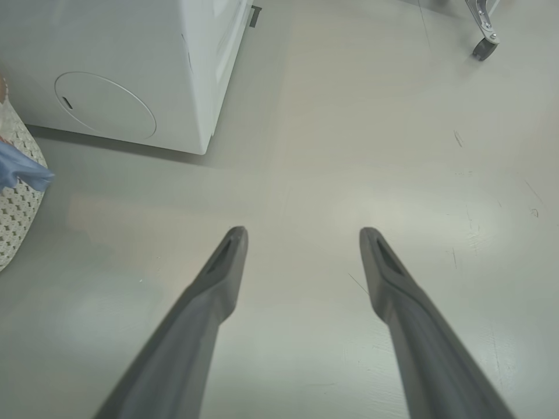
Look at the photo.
What's the range from the camera to the spot at pixel (470, 79)? No need to be exact. Answer in a sentence.
=> The spot at pixel (470, 79) sits about 0.67 m away.
What's the range from the camera to the spot at pixel (123, 88)? No need to be exact. Answer in a sentence.
=> The spot at pixel (123, 88) sits about 0.31 m away.
What's the range from the camera to the spot at pixel (266, 337)? No need to be exact. Answer in a sentence.
=> The spot at pixel (266, 337) sits about 0.32 m away.
What's the range from the camera to the spot at pixel (399, 164)? No need to be exact. Answer in a sentence.
=> The spot at pixel (399, 164) sits about 0.49 m away.
What's the range from the camera to the spot at pixel (466, 278)? No need to be exact. Answer in a sentence.
=> The spot at pixel (466, 278) sits about 0.40 m away.
What's the range from the camera to the spot at pixel (551, 32)? No need to be exact. Answer in a sentence.
=> The spot at pixel (551, 32) sits about 0.93 m away.
How far into the scene is the spot at pixel (249, 360), counting from the camera? No need to be exact. Tell me briefly.
=> Close to 0.30 m.
Please determine how far apart the spot at pixel (470, 79) and the spot at pixel (551, 32) are. No need to be exact. Tell me briefly.
=> Close to 0.61 m.
